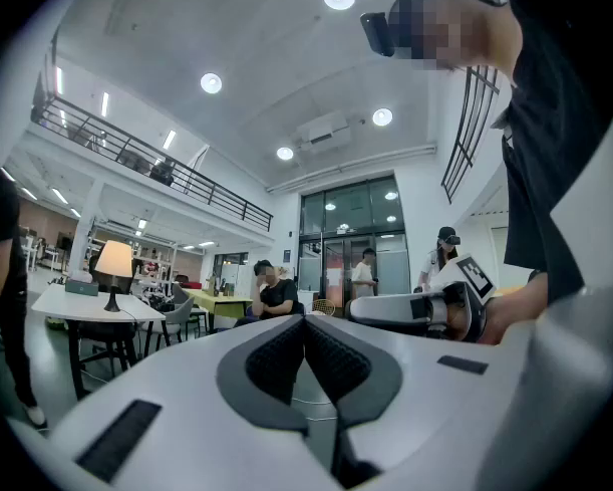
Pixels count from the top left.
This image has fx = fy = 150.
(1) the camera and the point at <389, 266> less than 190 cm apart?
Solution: No
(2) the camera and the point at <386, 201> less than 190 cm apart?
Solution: No
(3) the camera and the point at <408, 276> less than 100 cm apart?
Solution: No
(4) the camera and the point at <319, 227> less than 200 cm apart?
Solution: No
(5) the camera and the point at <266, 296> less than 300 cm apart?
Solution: Yes
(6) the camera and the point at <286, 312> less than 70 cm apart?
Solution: No
